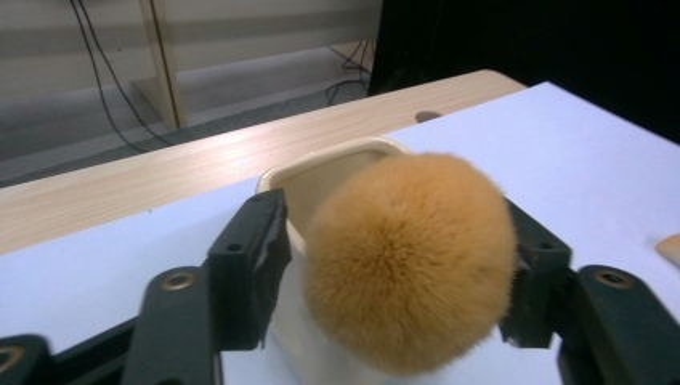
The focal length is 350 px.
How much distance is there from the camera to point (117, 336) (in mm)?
62

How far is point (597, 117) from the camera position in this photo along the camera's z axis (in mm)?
492

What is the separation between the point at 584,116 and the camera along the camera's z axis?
49.2 cm

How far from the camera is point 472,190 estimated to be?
5.4 centimetres

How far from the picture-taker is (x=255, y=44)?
1.439 metres

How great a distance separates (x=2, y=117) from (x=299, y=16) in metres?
1.224

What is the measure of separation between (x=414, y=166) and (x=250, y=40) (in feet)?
5.045

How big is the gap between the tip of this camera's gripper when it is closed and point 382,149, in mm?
73

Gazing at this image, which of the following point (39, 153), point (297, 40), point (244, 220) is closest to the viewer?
point (244, 220)

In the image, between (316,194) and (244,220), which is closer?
(244,220)

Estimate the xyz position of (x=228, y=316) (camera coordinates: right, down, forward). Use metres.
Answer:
(-0.022, 0.025, 0.070)

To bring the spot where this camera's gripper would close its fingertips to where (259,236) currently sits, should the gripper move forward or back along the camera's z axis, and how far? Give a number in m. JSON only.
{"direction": "back", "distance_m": 0.038}

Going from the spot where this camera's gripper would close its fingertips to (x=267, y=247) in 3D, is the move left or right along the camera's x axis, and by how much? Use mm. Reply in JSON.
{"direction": "left", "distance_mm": 26}

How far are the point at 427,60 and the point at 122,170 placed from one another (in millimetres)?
1370

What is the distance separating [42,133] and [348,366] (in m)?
1.640

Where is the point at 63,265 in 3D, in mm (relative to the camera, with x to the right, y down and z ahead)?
(-178, 47, 221)

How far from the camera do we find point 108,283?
217 mm

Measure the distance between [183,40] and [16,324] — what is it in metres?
1.283

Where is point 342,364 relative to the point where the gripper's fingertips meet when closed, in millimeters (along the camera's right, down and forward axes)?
(-9, 66, 34)

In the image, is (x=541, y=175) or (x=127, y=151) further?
(x=127, y=151)

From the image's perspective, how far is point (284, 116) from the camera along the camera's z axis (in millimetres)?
1653

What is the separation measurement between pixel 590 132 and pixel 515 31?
0.793m

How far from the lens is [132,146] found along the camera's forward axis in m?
1.300

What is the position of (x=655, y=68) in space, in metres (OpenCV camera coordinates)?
(0.752, -0.298, 0.827)

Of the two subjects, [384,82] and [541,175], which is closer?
[541,175]

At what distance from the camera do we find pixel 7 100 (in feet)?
3.327

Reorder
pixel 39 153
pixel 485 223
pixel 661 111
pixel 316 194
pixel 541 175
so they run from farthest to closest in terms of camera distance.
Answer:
pixel 39 153 → pixel 661 111 → pixel 541 175 → pixel 316 194 → pixel 485 223
